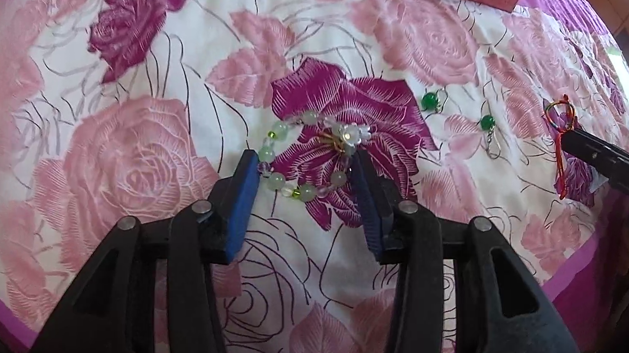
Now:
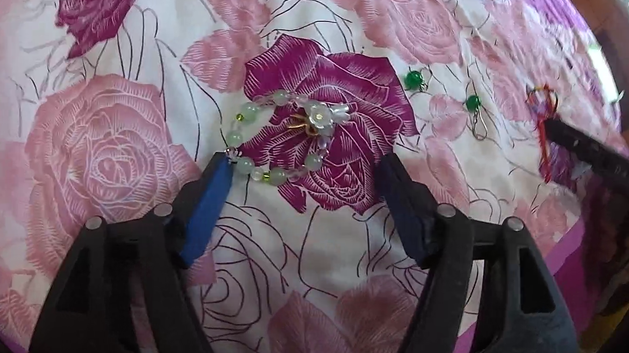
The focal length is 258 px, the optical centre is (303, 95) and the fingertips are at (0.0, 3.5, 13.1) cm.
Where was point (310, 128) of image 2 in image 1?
[338, 146]
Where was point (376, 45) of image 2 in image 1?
[394, 68]
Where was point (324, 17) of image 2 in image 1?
[345, 43]
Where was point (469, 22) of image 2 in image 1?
[486, 40]
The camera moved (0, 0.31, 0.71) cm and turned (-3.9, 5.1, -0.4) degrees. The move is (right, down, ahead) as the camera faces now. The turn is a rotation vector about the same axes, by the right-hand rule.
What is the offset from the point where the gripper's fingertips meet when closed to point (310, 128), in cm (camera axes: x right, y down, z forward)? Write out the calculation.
Match in image 1: (338, 146)
Lens distortion: small
Corrected for the turn = (338, 146) rotated by (3.9, -5.1, 0.4) degrees = (314, 128)
Shift in x = 314 - 310 = 4 px, too small to triangulate
Depth: about 10.9 cm
Right of the camera = (x - centre x) * depth / focal length = (310 - 303) * 10.9 / 258 = 0.3 cm
Down from the camera = (y - centre y) * depth / focal length = (128 - 95) * 10.9 / 258 = 1.4 cm
Offset = (right, down, depth) - fingertips = (0.3, 1.4, 10.9) - (0.0, 3.5, 13.1) = (0.3, -2.1, -2.2) cm
If I closed now, would that point be between the fingertips? no
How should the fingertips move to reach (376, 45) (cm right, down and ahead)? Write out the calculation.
Match in image 1: (394, 68)
Lens distortion: small
Corrected for the turn = (394, 68) rotated by (3.9, -5.1, 0.4) degrees = (370, 52)
Shift in y = 52 - 45 = 7 px, too small to triangulate
Depth: about 14.1 cm
Right of the camera: about 4.2 cm
Down from the camera: about -2.9 cm
Offset = (right, down, depth) - fingertips = (4.2, -2.9, 14.1) - (0.0, 3.5, 13.1) = (4.2, -6.4, 1.0) cm
If I closed now, would that point be between the fingertips? no
